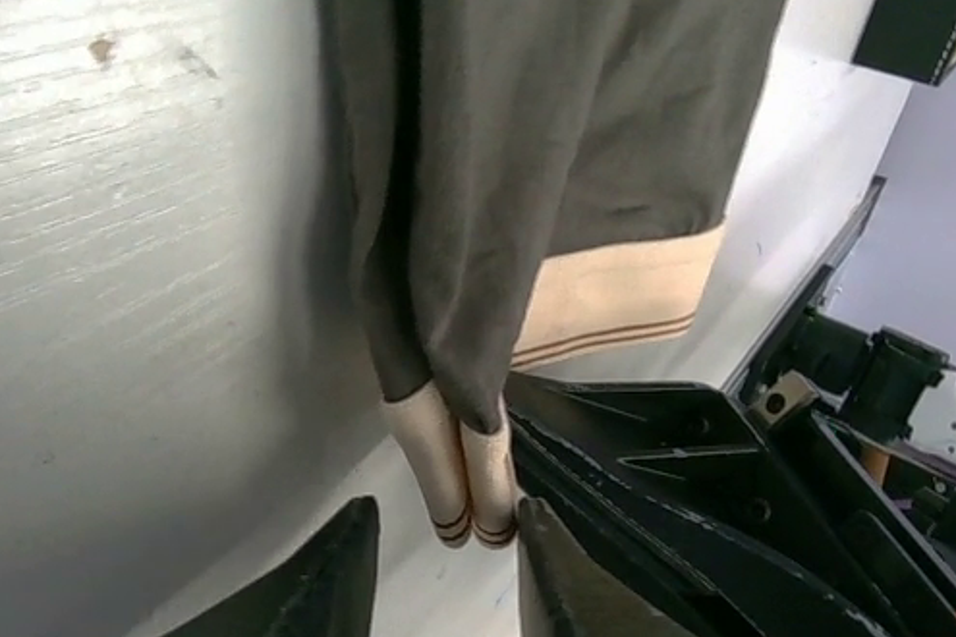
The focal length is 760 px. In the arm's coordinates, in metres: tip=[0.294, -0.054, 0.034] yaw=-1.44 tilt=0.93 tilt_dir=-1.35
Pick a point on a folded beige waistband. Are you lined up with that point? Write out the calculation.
Folded beige waistband: pixel (458, 473)
Where the gripper would land, going straight down: (425, 492)
Gap right in the image ≈ 0.007 m
Gap up in the image ≈ 0.001 m
Image right, in the arm's axes = (cos(yaw), sin(yaw)) = (cos(-1.44), sin(-1.44)) = (0.130, -0.991)
Image up, in the arm's axes = (-sin(yaw), cos(yaw)) = (0.991, 0.130)
Move = gap right · image right + gap up · image up = 0.007 · (0.130, -0.991) + 0.001 · (0.991, 0.130) = (0.002, -0.007) m
New position = tip + move = (0.294, -0.054) + (0.002, -0.007) = (0.296, -0.061) m
Distance to move = √(0.002² + (-0.007)²) = 0.007 m
Lined up (within 0.02 m)? 0.007 < 0.02, so yes
